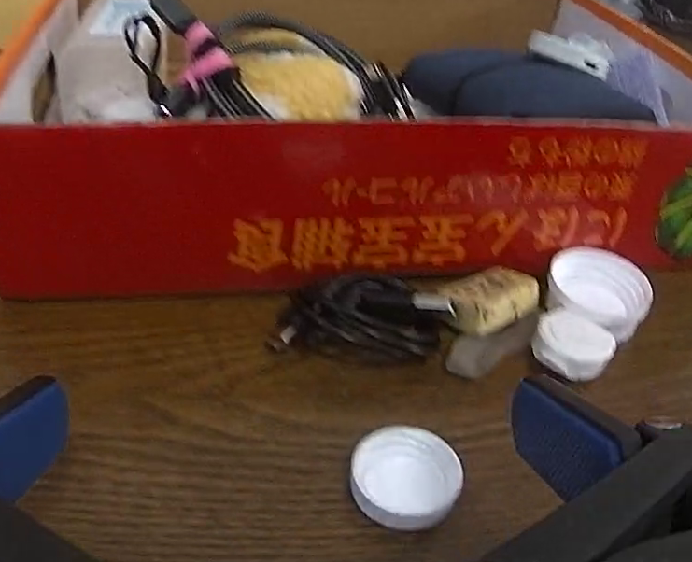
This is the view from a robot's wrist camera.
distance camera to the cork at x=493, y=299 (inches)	9.4
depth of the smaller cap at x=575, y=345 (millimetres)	228
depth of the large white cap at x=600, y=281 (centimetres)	25.7
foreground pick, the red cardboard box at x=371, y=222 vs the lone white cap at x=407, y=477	lone white cap
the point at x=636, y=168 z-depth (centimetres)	24.9
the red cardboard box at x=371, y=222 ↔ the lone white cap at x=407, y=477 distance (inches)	3.6
